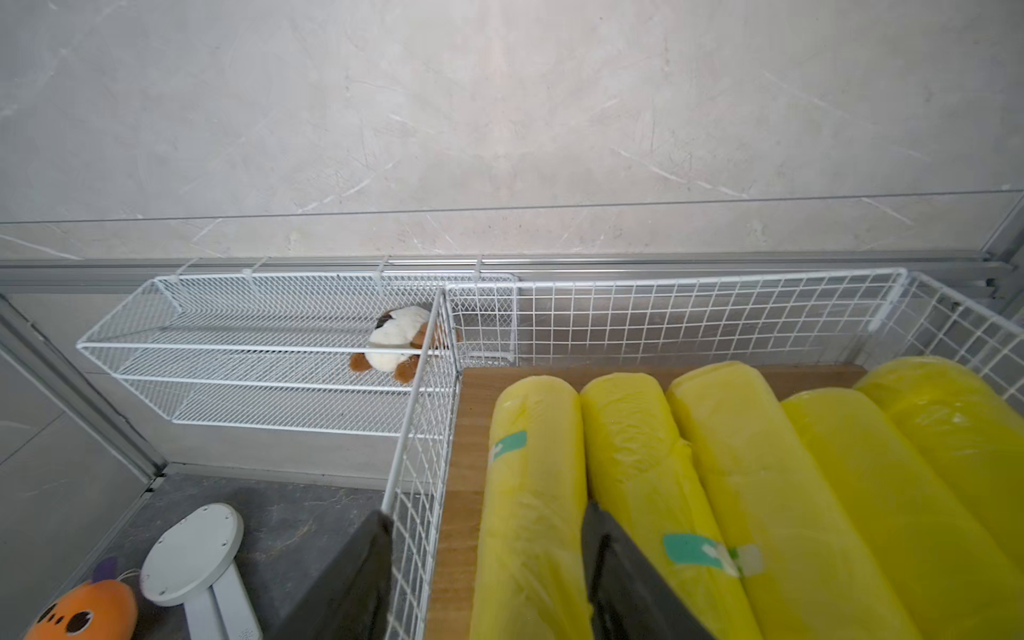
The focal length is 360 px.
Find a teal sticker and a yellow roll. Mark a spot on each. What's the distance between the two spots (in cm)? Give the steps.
Teal sticker: at (513, 441), depth ~ 17.3 cm
Yellow roll: at (819, 592), depth ~ 12.1 cm
Offset in the image plane ~ 10.5 cm
Depth offset = 17.3 - 12.1 = 5.2 cm
Distance = sqrt(offset in the image plane**2 + depth offset**2) = sqrt(10.5**2 + 5.2**2) = 11.7 cm
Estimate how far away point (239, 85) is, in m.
0.312
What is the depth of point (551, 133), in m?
0.306
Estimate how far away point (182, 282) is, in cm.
41.9
